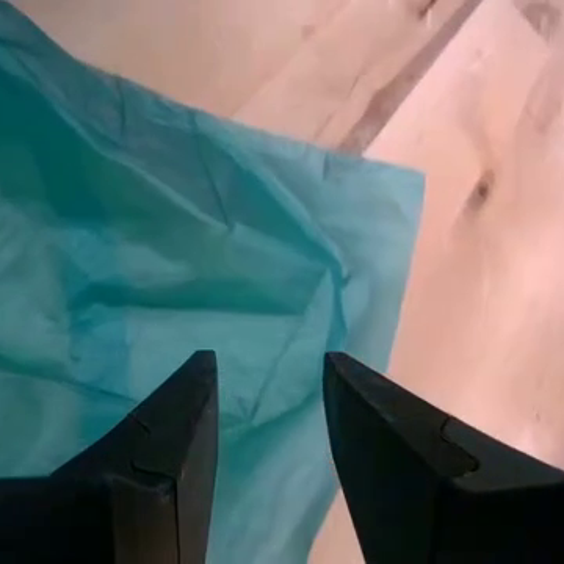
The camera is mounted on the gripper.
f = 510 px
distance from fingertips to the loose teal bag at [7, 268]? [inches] 3.0 inches
